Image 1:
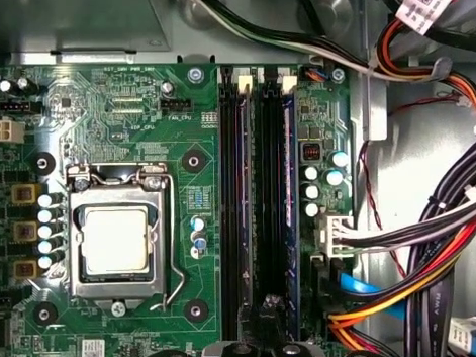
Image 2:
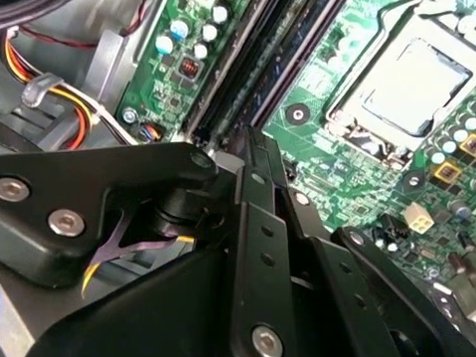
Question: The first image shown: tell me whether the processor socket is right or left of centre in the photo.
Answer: left

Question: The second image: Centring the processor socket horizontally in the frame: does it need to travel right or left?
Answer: left

